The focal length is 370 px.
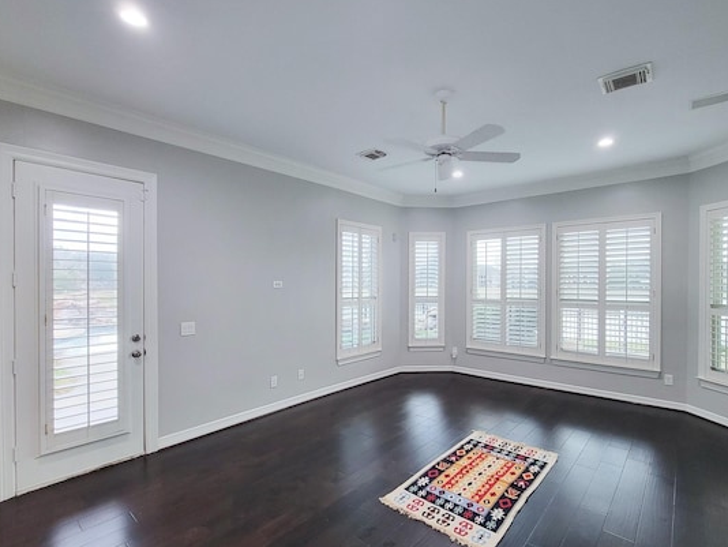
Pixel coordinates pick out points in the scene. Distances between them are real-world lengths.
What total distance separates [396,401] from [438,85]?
3.46 meters

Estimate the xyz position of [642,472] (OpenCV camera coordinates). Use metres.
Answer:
(2.19, 1.56, 2.76)

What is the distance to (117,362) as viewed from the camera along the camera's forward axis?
3.14m

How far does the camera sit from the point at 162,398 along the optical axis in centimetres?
339

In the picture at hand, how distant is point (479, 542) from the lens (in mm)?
2042

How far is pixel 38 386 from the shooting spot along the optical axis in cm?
280

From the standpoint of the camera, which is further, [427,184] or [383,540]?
[427,184]

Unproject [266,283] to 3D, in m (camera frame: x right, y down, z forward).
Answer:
(-1.07, 0.11, 4.21)

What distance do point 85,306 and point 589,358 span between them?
543cm

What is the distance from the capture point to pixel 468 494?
8.24 feet

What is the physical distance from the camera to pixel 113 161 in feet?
10.5

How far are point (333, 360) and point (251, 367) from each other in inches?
48.0

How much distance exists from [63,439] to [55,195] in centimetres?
182

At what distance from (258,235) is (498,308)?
360cm

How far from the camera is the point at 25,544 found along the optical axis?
2.18 meters

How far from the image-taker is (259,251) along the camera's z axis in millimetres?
4155

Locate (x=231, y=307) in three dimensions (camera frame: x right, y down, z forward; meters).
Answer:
(-1.35, 0.36, 3.89)

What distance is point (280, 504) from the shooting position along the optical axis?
8.16 feet

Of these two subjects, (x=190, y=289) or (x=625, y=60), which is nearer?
(x=625, y=60)

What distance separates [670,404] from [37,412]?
239 inches

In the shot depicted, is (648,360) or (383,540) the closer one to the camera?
(383,540)

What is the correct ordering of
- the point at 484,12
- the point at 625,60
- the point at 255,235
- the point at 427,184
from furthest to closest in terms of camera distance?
the point at 427,184
the point at 255,235
the point at 625,60
the point at 484,12

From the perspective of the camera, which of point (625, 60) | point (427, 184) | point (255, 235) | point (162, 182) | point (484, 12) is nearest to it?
point (484, 12)
